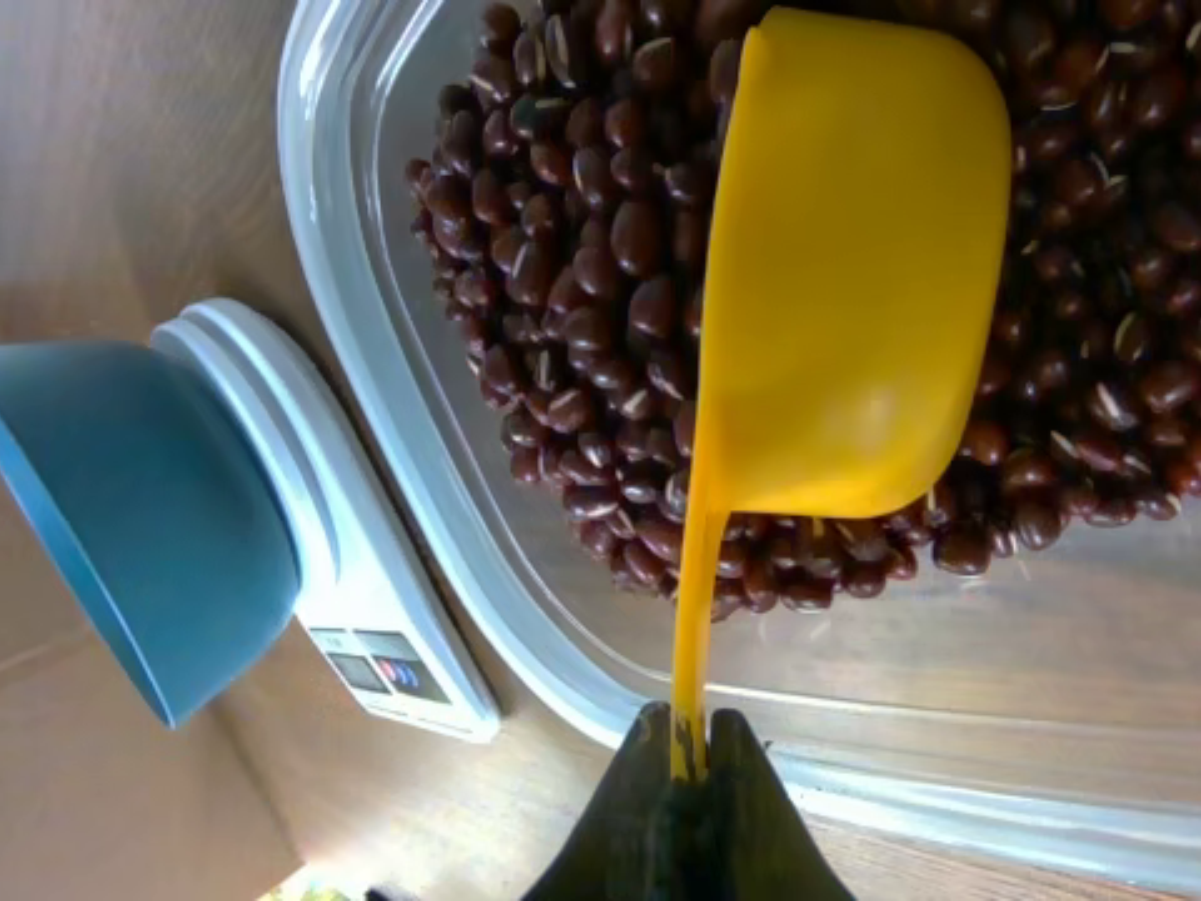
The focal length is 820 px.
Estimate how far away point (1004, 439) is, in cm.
10.0
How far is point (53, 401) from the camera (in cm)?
27.4
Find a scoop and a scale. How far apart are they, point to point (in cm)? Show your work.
Scoop: pixel (864, 186), depth ≈ 8.1 cm
Scale: pixel (369, 609), depth ≈ 35.6 cm
Offset in the image plane ≈ 19.0 cm
Depth offset = 35.6 - 8.1 = 27.5 cm
Straight-line distance = sqrt(offset in the image plane^2 + depth offset^2) = sqrt(19.0^2 + 27.5^2) = 33.4 cm
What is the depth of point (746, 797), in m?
0.069
